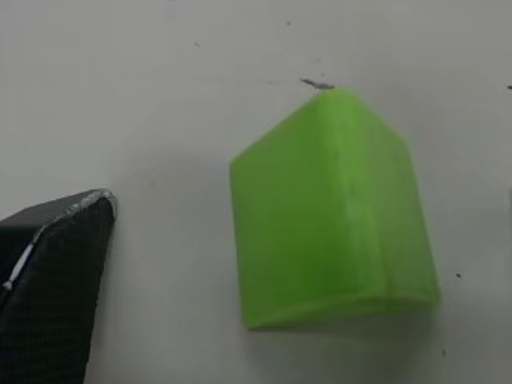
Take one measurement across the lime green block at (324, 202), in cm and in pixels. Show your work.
Real size ≈ 3.0 cm
Edges: (310, 100), (342, 319)
Apparent size = √((342 − 310)² + (319 − 100)²) = 221 px
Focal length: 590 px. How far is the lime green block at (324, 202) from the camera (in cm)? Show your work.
Distance from the camera = focal length × real size / apparent size = 590 × 3.0 / 221 = 8.0 cm
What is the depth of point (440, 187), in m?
0.102
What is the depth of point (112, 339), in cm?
9.4
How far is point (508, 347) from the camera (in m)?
0.092
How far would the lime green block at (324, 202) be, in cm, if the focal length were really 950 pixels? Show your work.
Distance from the camera = focal length × real size / apparent size = 950 × 3.0 / 221 = 12.9 cm
